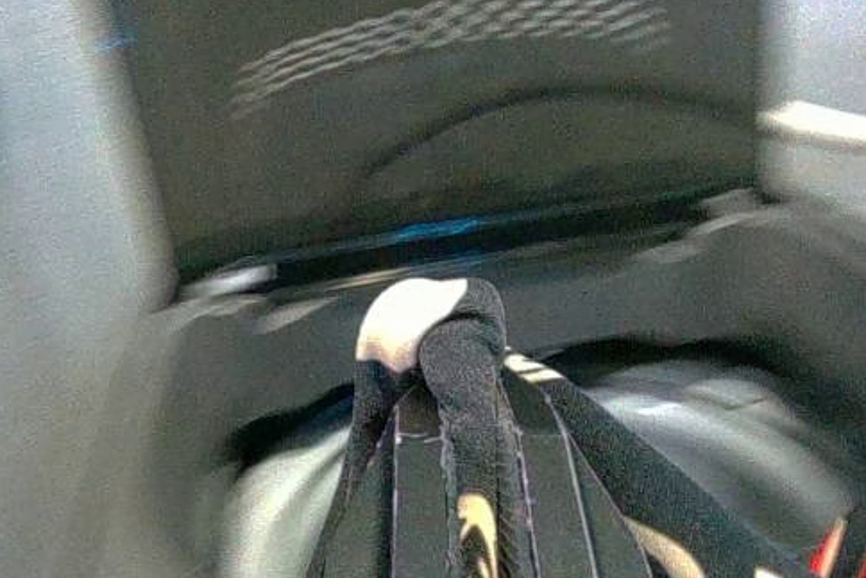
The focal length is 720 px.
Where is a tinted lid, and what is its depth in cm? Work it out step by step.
Position in the image: (364, 56)
Edge pixels: (133, 76), (754, 76)
Size in the image = 754 - 133 = 621 px
True size ~ 38.8 cm
Distance = focal length * true size / size in the image = 720 * 38.8 / 621 = 45.0 cm
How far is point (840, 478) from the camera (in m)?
0.410
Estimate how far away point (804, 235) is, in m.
0.418
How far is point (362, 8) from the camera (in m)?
0.433
